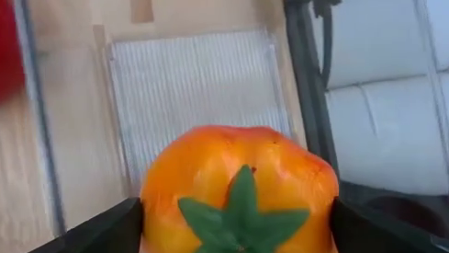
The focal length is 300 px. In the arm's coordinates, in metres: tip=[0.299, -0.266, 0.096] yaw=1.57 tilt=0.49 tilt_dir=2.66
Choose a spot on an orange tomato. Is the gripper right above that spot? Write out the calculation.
Orange tomato: at (239, 223)
Going straight down, the gripper lands at: (236, 212)
Error right in the picture: about -0.004 m
Error up in the picture: about -0.002 m
Picture right, in the arm's axes = (cos(yaw), sin(yaw)) = (cos(1.57), sin(1.57)) = (0.001, 1.000)
Picture up, in the arm's axes = (-sin(yaw), cos(yaw)) = (-1.000, 0.001)
Move = error right * picture right + error up * picture up = -0.004 * (0.001, 1.000) + (-0.002) * (-1.000, 0.001) = (0.002, -0.004) m
Goal = tip + move = (0.299, -0.266) + (0.002, -0.004) = (0.301, -0.270) m
Length of the move = sqrt(0.002^2 + (-0.004)^2) = 0.004 m
Lined up (within 0.02 m)? 0.004 < 0.02, so yes
